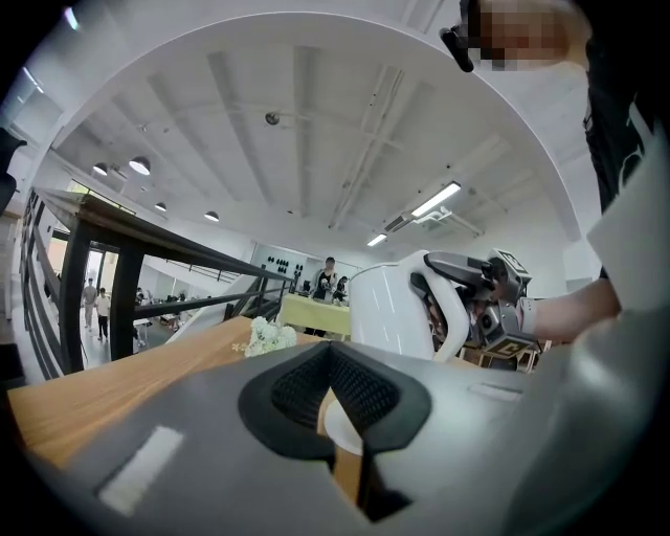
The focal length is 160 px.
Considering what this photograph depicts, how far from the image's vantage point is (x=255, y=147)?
3.25 meters

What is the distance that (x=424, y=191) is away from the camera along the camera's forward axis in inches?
122.18

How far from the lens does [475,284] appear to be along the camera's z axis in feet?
0.56

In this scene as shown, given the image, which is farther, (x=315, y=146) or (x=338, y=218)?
(x=338, y=218)

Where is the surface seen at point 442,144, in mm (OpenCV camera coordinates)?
(1840, -2031, 1935)

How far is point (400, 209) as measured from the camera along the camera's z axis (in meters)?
4.22

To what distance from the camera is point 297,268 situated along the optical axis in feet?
21.61

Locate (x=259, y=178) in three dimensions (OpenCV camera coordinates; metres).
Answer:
(-2.378, -2.861, 4.497)

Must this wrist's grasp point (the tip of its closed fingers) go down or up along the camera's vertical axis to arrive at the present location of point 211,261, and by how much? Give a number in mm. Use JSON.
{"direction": "up", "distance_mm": 75}

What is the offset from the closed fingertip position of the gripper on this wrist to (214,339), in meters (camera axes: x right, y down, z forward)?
(-0.382, 0.180, 0.296)

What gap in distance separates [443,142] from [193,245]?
3.37 metres

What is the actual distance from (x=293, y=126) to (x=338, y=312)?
3.38 metres

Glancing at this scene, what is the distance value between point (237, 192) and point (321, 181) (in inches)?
148.66

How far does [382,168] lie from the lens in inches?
117.54

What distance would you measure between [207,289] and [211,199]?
4.01m

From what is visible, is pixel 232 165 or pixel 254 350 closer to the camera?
pixel 254 350

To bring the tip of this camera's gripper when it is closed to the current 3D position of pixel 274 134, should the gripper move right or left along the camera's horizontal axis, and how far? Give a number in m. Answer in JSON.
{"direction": "left", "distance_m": 1.285}

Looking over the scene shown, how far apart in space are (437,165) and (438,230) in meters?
2.21

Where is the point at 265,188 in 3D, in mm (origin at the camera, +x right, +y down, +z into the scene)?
(-2431, -2818, 5176)

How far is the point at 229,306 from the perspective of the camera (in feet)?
12.79

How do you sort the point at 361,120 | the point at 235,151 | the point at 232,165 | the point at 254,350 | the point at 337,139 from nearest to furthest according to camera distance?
the point at 254,350, the point at 361,120, the point at 337,139, the point at 235,151, the point at 232,165

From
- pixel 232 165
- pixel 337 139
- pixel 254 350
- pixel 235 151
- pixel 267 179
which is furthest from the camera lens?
pixel 267 179

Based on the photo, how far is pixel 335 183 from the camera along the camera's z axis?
162.16 inches

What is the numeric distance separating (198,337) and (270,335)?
0.809 feet

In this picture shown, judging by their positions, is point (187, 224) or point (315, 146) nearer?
point (315, 146)

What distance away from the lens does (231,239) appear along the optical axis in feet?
20.03

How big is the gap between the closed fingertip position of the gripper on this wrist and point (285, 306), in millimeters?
2012
